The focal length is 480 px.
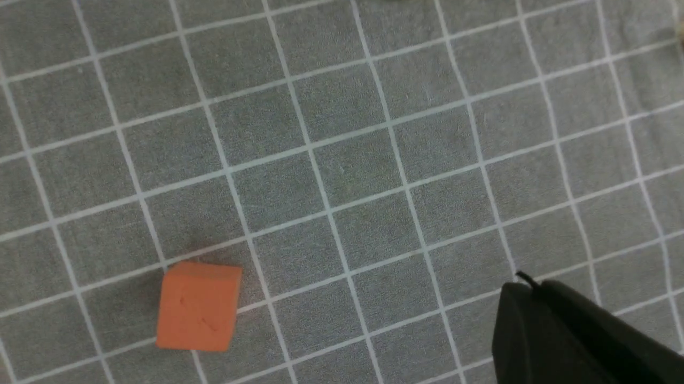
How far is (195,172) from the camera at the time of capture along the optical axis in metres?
0.271

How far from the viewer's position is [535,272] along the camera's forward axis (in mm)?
300

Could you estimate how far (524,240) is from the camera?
0.298 m

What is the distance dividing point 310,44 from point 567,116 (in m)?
0.164

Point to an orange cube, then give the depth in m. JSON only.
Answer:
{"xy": [198, 305], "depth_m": 0.238}

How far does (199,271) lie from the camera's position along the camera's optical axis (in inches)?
9.81

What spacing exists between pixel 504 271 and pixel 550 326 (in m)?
0.210

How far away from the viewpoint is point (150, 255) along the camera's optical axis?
268 mm

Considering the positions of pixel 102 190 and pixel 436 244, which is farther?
pixel 436 244

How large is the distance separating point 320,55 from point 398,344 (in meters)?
0.177

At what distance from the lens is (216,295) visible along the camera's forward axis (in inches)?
9.43

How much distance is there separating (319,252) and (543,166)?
0.148m

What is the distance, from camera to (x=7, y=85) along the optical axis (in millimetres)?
256

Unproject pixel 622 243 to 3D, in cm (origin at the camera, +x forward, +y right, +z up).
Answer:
(30.6, 17.5, -2.9)

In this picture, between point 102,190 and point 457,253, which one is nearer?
point 102,190

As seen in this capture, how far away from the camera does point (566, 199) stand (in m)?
0.302

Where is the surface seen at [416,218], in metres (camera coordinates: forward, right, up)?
(0.290, 0.042, -0.013)
